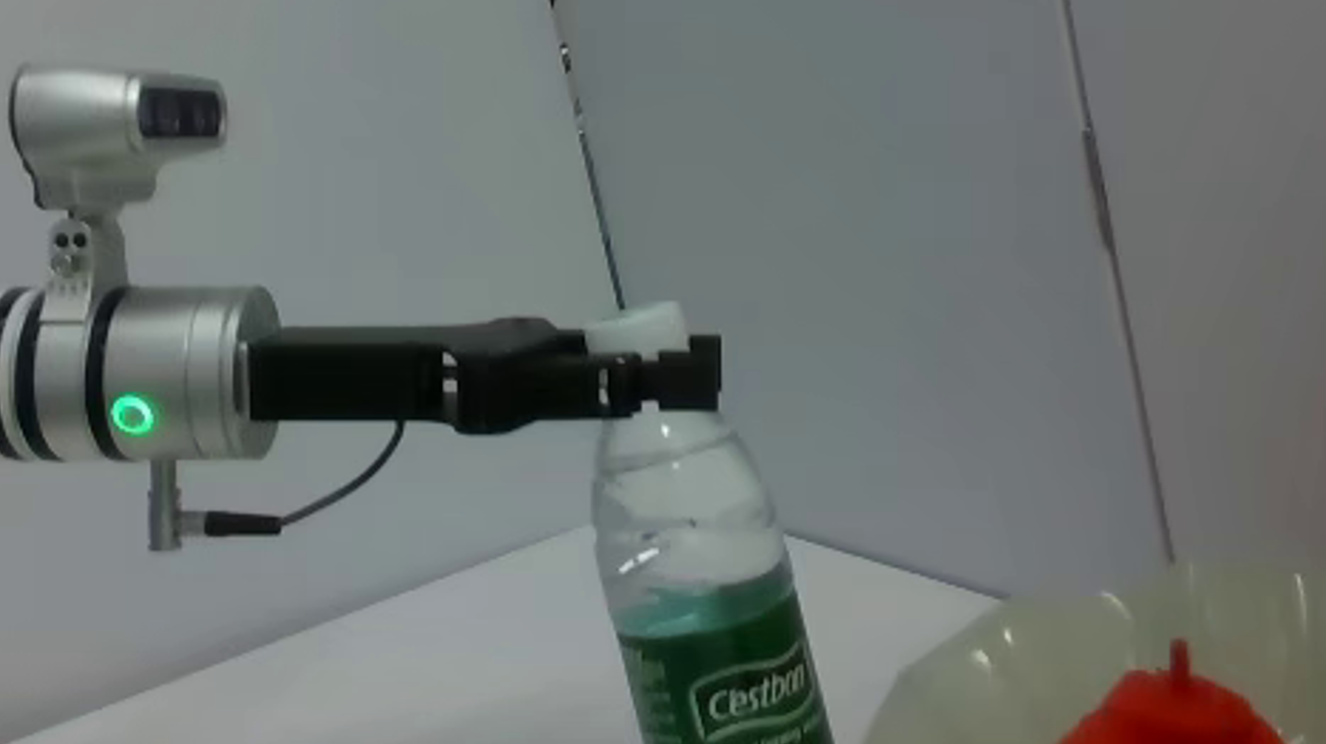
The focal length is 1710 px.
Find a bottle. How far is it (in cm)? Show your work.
Position in the image: (694, 566)
Endpoints: (628, 674), (804, 630)
Size in the image = sqrt((804 - 628)**2 + (674 - 630)**2) = 181 px
Real size ~ 5.7 cm
Distance from the camera = focal length * real size / size in the image = 1710 * 5.7 / 181 = 53.9 cm
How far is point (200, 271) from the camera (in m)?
0.928
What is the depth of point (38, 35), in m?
0.890
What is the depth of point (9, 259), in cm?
88.8
